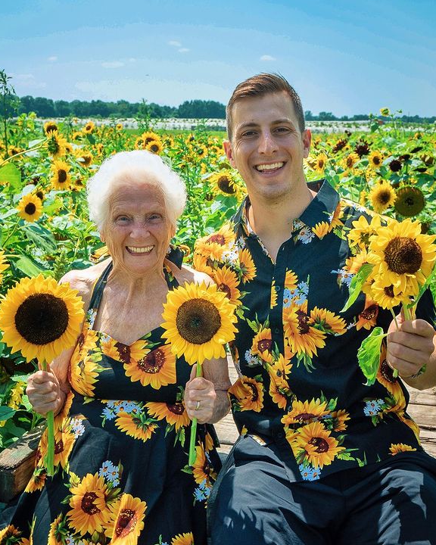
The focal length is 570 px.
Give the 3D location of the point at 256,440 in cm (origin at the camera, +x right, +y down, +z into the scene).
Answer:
(13, 55, 188)

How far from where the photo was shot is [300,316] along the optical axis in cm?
185

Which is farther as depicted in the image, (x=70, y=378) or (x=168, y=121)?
(x=168, y=121)

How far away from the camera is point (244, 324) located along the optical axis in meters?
1.96

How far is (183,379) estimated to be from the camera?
1938 mm

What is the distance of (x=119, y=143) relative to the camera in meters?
7.72

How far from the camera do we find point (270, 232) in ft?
6.76

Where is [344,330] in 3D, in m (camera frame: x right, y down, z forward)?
(0.40, 0.19, 1.83)

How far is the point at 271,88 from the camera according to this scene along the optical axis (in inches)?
80.6

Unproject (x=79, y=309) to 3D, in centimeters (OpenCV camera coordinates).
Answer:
(-36, 10, 151)

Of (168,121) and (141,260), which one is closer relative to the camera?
(141,260)

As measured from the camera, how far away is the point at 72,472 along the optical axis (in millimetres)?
1791

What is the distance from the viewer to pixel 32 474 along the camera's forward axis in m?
1.99

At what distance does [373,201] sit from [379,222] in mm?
2540

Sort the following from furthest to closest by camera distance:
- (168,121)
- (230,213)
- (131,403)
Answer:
(168,121) > (230,213) > (131,403)

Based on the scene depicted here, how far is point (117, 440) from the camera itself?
1.83 meters

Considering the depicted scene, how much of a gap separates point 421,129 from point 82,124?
5.75 m

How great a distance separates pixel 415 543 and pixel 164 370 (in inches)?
35.5

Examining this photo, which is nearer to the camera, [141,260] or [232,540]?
[232,540]

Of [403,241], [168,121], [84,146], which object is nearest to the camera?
[403,241]

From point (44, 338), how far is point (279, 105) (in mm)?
1177

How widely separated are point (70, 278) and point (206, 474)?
0.86 metres

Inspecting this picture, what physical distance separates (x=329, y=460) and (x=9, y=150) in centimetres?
489
